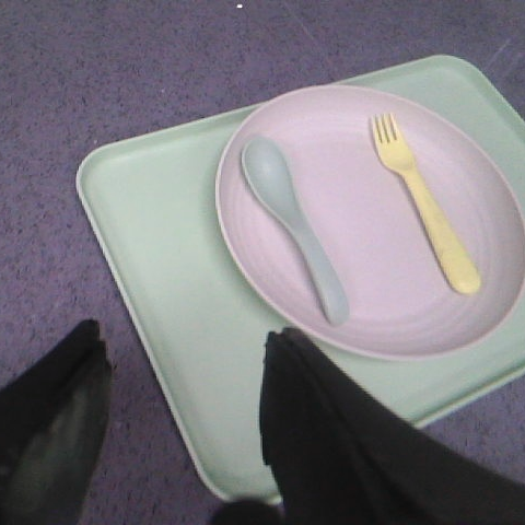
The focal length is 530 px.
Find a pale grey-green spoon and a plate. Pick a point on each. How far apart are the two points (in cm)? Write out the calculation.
Pale grey-green spoon: pixel (296, 224), depth ≈ 37.5 cm
Plate: pixel (373, 219), depth ≈ 40.4 cm
Offset across the image ≈ 6.3 cm
Depth offset = 40.4 - 37.5 = 2.9 cm
Total distance = √(offset across the image² + depth offset²) = √(6.3² + 2.9²) = 6.9 cm
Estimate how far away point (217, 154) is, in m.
0.415
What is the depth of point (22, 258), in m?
0.358
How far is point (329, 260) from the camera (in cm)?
36.9
